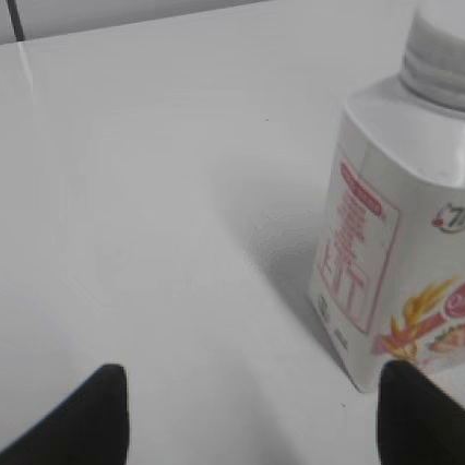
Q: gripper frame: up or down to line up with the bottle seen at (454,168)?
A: Up
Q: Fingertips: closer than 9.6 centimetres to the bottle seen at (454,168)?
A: Yep
